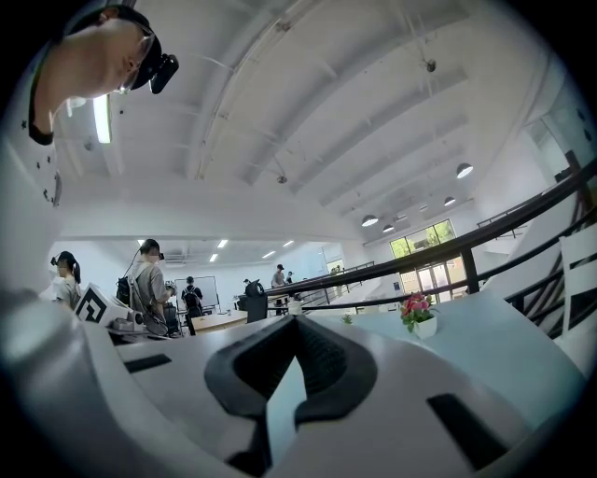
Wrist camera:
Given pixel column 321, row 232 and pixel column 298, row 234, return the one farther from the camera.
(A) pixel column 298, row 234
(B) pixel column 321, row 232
(B) pixel column 321, row 232

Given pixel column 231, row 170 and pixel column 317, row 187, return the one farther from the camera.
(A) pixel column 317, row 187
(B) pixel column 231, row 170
(A) pixel column 317, row 187

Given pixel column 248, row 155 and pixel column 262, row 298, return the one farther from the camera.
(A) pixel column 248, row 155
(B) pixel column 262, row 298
(A) pixel column 248, row 155

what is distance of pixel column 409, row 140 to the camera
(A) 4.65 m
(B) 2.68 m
(B) 2.68 m

